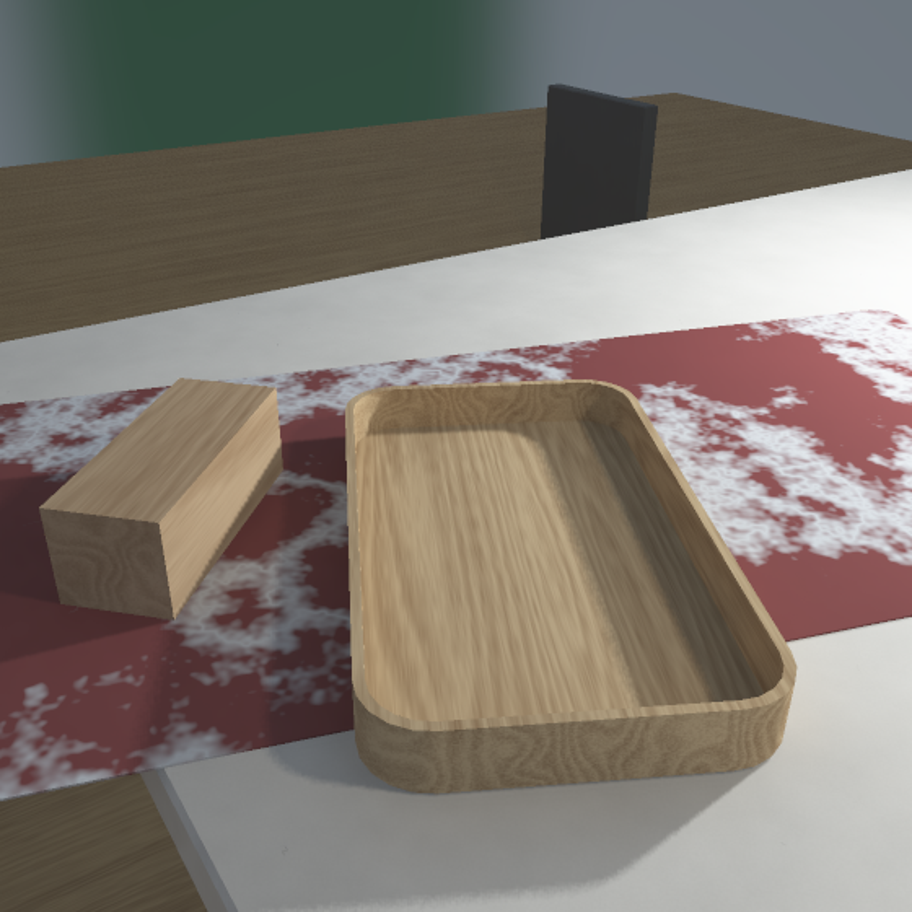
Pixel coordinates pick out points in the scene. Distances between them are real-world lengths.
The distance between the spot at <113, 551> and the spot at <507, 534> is 6.1 in.
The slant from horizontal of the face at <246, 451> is 90 deg.
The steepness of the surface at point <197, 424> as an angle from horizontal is 0 deg.
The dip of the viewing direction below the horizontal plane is 29 deg.
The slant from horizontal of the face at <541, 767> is 90 deg.
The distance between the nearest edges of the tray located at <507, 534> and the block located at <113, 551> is 1.2 in.
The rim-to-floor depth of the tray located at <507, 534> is 0.8 in.
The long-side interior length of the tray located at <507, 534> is 9.1 in.
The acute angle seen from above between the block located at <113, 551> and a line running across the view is 78 deg.
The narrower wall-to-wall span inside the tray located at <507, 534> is 5.2 in.
